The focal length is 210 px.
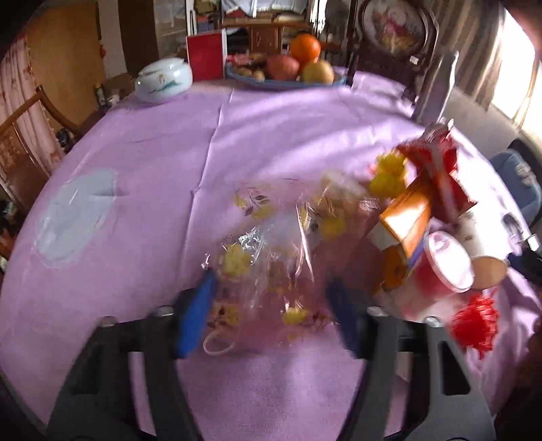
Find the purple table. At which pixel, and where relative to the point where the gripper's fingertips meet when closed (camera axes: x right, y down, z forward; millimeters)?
[271, 142], offset (-1, -126, 116)

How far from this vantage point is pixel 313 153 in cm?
23.6

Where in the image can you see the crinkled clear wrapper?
(271, 257)

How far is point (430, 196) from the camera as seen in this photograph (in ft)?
0.42

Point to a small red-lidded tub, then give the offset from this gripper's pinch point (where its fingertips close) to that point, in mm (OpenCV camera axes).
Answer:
(444,261), offset (120, -4, -24)

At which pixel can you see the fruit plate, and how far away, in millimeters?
(288, 84), 363 millimeters

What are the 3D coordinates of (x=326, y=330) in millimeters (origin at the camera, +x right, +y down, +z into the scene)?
(36, 75, 120)

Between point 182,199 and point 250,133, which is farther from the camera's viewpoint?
point 250,133

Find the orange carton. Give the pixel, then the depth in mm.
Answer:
(404, 221), 111 mm

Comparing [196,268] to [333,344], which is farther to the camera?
[196,268]

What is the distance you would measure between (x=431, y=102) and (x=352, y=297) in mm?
488

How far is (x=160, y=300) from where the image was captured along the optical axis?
126 millimetres

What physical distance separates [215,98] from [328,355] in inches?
16.46

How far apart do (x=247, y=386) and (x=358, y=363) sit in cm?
7.2

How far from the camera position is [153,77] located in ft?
1.00

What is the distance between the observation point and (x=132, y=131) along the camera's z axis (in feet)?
0.90

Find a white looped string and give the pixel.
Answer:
(218, 344)

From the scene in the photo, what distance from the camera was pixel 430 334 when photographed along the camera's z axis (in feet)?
0.17

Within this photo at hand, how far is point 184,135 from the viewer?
0.26m

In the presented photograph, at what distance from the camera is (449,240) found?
11.5 centimetres

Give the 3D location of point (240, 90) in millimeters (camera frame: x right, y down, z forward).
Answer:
(-65, -261, 372)

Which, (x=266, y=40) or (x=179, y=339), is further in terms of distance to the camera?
(x=266, y=40)

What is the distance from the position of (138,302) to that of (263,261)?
10.2cm
